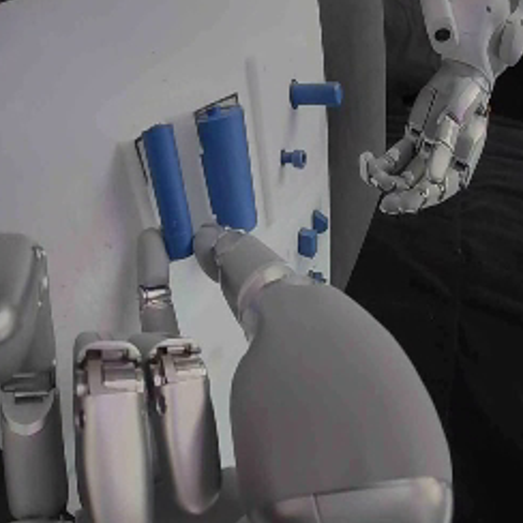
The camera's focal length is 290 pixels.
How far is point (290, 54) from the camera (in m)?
0.22
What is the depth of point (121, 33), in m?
0.11
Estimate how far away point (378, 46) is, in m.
0.47
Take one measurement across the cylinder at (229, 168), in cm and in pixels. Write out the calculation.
Physical size ≈ 2.5 cm
Edge pixels: (205, 172), (250, 165)
Size in the image = √((250 − 205)² + (172 − 165)²) = 46 px
